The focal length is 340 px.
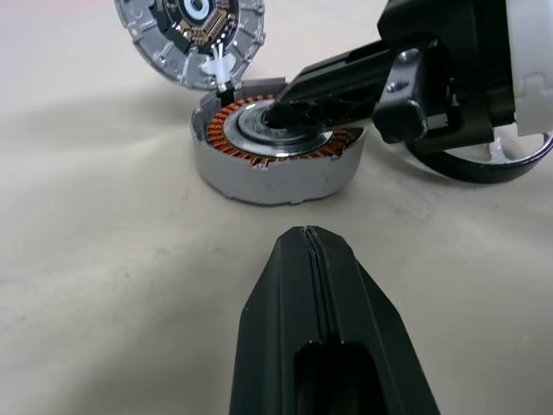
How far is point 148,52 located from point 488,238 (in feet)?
0.61

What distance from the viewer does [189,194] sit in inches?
6.95

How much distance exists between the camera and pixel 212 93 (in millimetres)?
199

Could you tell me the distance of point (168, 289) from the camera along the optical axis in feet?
0.44

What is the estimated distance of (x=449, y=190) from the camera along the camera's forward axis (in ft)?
0.58

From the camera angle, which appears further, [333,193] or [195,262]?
[333,193]

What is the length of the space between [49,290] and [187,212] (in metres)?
0.07

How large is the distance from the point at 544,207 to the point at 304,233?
15.2cm

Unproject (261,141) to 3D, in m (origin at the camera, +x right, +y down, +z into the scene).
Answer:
(-0.007, -0.033, 0.170)

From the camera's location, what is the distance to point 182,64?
0.18m

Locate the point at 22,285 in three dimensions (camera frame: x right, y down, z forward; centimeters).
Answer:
(-10.3, 3.2, 13.5)

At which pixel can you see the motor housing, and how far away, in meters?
(276, 169), 0.152 meters

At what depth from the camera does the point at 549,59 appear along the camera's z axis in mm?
94

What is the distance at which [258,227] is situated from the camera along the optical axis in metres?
0.16

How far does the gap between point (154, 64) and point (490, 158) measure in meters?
0.18

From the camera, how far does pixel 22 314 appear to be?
0.13 m

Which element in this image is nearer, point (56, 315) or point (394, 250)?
point (56, 315)

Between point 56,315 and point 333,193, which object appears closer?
point 56,315
